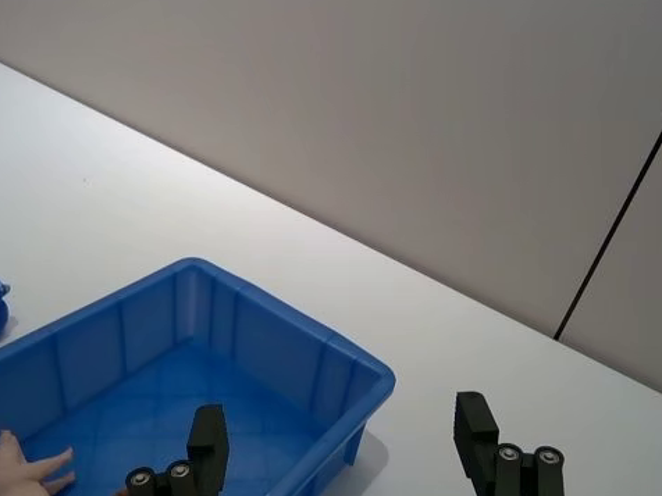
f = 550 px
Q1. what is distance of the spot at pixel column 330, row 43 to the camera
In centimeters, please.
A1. 52 centimeters

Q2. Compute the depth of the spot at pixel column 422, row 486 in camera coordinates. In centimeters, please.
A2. 34 centimeters

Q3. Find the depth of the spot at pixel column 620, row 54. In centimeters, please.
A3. 40 centimeters

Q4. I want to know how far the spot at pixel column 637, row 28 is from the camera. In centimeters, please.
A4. 39 centimeters

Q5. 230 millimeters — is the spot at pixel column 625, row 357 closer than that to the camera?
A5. No

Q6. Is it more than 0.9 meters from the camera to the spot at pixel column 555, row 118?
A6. No

